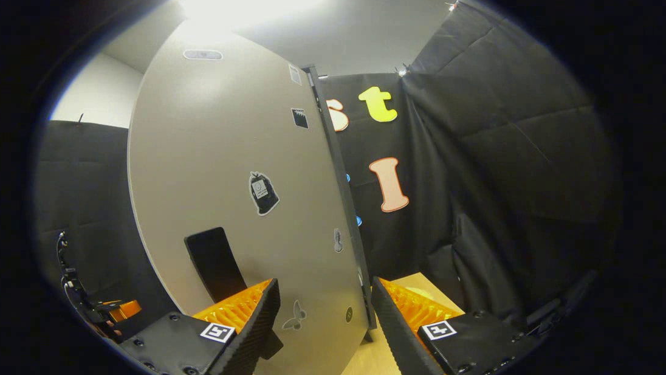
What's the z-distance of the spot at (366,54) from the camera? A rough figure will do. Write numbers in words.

One hundred eleven centimetres

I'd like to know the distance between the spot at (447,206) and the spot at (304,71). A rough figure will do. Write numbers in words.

One hundred five centimetres

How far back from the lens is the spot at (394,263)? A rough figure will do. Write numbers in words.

One hundred one centimetres

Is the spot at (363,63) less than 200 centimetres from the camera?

Yes

